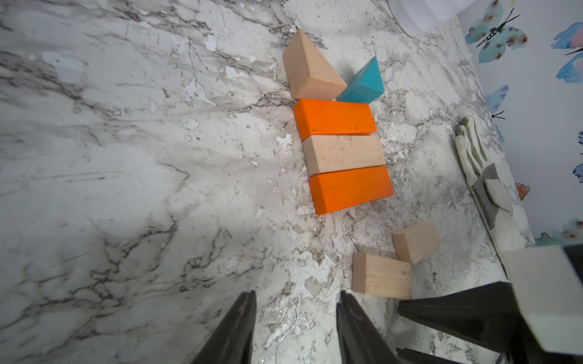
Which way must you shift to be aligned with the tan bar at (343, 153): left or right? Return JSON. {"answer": "right"}
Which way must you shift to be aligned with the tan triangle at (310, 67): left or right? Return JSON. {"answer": "right"}
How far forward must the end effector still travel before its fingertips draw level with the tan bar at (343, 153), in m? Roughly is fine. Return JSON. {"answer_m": 0.11}
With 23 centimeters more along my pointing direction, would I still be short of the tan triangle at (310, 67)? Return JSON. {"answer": false}
